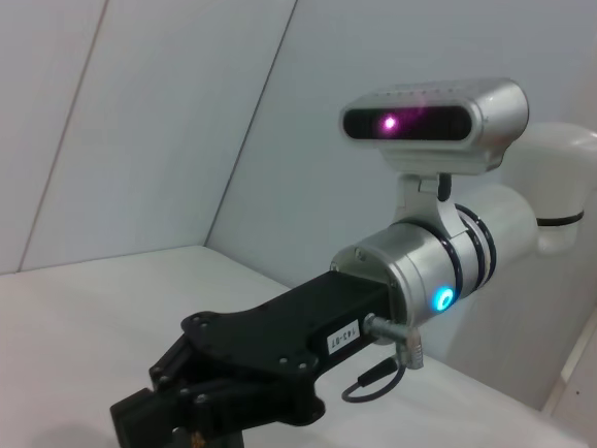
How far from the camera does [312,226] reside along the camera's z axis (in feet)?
2.906

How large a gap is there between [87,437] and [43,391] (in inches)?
2.03

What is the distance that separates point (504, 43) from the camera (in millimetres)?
816

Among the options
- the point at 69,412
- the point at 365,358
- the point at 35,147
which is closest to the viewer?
the point at 69,412

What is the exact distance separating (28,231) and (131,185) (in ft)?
0.466

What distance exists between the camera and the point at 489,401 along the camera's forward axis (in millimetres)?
777

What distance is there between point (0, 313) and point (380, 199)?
51.6 cm

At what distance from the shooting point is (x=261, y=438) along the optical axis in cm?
47.8

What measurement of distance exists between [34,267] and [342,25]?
0.514 m

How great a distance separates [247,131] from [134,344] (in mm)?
435

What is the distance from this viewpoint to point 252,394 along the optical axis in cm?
28.0

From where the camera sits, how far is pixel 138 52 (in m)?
0.598

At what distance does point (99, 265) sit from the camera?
67.4 centimetres

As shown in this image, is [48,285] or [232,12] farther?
[232,12]

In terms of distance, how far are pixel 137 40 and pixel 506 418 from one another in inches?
22.78

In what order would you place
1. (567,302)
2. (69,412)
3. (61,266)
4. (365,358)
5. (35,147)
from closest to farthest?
1. (69,412)
2. (35,147)
3. (61,266)
4. (365,358)
5. (567,302)

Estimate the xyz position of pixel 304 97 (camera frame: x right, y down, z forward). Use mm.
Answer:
(9, -176, 877)

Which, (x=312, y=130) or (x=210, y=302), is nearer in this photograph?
(x=210, y=302)

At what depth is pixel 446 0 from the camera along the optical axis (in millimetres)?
829

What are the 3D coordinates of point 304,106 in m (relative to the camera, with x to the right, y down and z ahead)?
(0.009, -0.163, 0.878)

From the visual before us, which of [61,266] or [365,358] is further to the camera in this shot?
[365,358]

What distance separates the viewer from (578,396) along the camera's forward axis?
1.786 m

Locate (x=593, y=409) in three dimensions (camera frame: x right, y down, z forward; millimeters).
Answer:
(814, 513, 1760)
